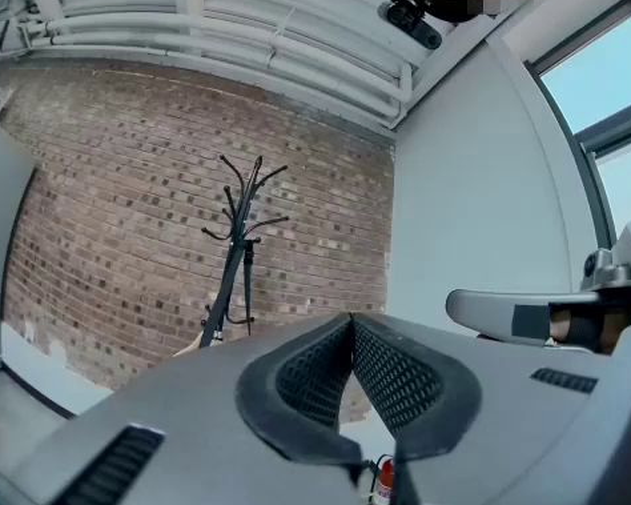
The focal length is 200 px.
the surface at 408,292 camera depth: 113.6 cm
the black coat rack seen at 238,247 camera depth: 77.1 cm
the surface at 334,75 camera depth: 100.9 cm
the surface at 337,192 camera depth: 127.9 cm
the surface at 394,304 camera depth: 122.2 cm
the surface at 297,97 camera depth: 126.6 cm
